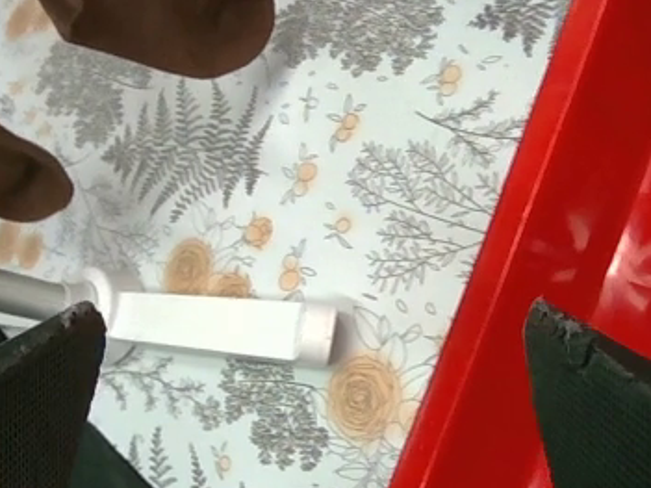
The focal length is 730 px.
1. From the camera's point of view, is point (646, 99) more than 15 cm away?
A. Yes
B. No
A
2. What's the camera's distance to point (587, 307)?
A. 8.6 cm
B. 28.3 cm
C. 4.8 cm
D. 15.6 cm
B
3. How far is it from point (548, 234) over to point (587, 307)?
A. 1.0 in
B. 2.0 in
B
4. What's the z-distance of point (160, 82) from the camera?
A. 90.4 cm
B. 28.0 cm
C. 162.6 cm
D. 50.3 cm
D
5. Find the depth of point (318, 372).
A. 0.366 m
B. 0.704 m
A
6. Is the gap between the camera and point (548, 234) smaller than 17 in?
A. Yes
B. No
A
